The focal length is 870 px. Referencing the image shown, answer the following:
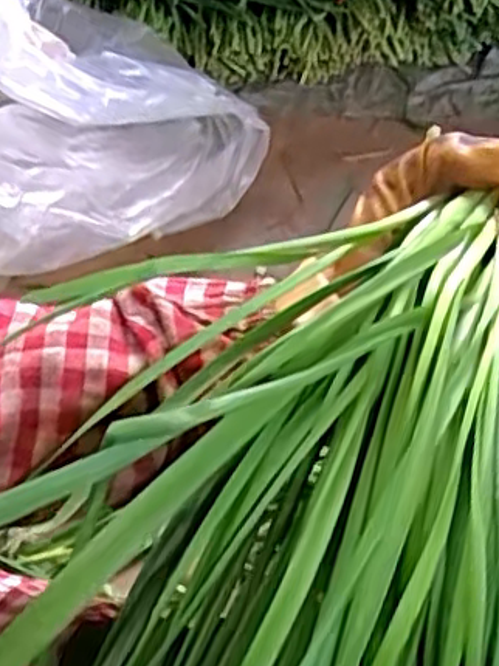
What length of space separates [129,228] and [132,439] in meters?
0.60

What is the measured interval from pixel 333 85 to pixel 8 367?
816mm

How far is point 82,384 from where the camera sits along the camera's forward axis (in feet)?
1.07

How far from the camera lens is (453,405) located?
0.877ft

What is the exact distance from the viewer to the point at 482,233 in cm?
30.9

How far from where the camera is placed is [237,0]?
100.2 centimetres

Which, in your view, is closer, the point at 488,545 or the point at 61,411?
the point at 488,545

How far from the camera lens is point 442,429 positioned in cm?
26.2

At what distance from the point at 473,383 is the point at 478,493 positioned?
0.04m

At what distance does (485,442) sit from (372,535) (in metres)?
0.05

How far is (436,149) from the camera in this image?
33.8 cm

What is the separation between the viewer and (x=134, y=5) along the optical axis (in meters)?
1.02

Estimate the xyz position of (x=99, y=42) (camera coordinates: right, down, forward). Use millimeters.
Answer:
(-157, -305, 890)

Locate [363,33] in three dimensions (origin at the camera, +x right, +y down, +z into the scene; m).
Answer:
(0.139, -0.368, 1.042)

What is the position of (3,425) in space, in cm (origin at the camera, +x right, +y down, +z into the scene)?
(-8.9, 3.3, 32.0)

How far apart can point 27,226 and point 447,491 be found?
0.59 m

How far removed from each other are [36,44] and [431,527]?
699 millimetres

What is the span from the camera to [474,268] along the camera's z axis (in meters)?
0.30

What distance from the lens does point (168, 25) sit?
3.380ft
